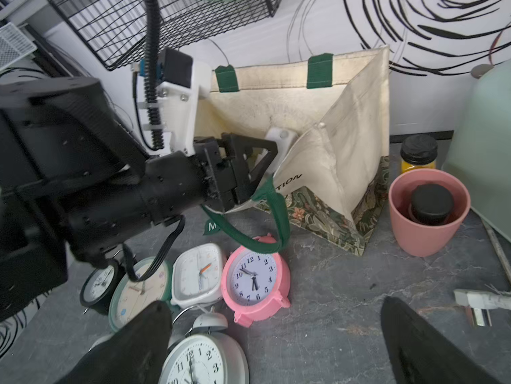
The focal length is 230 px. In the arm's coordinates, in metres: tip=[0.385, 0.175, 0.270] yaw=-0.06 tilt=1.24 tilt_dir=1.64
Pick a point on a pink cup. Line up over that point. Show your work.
Pink cup: at (423, 239)
Spot straight below the gripper: (352, 374)
Offset right in the image: about 0.115 m
Offset up in the image: about 0.107 m
Image right, in the arm's axes = (cos(yaw), sin(yaw)) = (cos(-0.06), sin(-0.06)) = (0.998, -0.060)
Image up, in the arm's axes = (-sin(yaw), cos(yaw)) = (0.060, 0.998)
Move = offset right * image right + offset up * image up = 0.115 * (0.998, -0.060) + 0.107 * (0.060, 0.998) = (0.121, 0.100) m
Target = tip + move = (0.385, 0.175) + (0.121, 0.100) = (0.506, 0.275) m
Distance to move = sqrt(0.121^2 + 0.100^2) = 0.157 m
Lined up already (within 0.02 m)? 0.157 >= 0.02, so no
